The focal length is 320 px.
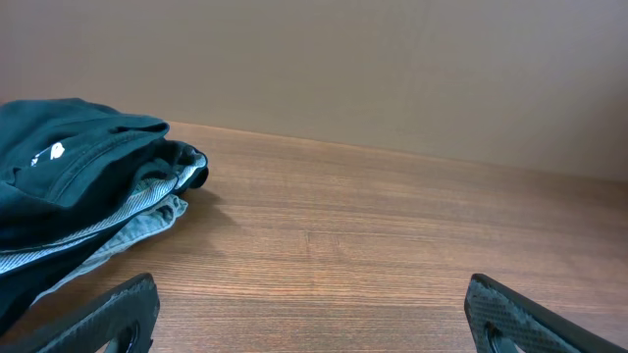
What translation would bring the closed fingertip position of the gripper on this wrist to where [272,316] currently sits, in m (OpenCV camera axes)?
(-0.036, 0.088, 0.183)

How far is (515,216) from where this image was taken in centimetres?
52.2

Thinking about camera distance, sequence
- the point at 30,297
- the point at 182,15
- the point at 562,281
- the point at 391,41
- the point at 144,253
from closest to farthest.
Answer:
the point at 30,297
the point at 144,253
the point at 562,281
the point at 182,15
the point at 391,41

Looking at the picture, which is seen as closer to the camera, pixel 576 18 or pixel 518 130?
pixel 576 18

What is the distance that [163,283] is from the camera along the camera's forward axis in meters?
0.284

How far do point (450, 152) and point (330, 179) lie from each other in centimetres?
32.2

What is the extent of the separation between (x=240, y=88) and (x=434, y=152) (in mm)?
412

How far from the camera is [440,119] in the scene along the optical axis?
0.631 metres

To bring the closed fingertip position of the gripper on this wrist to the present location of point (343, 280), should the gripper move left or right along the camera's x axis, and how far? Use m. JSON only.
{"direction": "right", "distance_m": 0.031}

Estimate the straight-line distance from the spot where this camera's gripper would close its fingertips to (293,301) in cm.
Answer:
21.7

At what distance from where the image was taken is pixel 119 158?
0.261m

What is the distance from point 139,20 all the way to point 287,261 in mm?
434

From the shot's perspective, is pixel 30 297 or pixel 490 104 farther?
pixel 490 104

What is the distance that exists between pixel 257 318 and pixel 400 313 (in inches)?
5.40

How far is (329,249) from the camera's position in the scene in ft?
1.201

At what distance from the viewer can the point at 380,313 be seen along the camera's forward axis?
0.302 metres

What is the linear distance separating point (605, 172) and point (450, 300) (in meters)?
0.710

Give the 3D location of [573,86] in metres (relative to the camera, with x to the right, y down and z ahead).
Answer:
(0.512, -0.179, 0.622)

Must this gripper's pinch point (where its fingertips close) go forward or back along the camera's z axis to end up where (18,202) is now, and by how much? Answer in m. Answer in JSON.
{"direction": "forward", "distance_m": 0.103}

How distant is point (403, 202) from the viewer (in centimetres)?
49.1

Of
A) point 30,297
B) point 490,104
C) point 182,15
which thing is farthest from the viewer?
point 490,104

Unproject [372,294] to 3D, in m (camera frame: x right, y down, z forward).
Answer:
(0.058, 0.118, 0.321)

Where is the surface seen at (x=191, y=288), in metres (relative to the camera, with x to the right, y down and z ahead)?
(-0.110, 0.100, 0.286)

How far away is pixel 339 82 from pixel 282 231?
31.4cm

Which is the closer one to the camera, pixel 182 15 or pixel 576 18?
pixel 182 15

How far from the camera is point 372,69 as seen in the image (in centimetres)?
56.3

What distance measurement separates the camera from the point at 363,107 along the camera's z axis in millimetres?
601
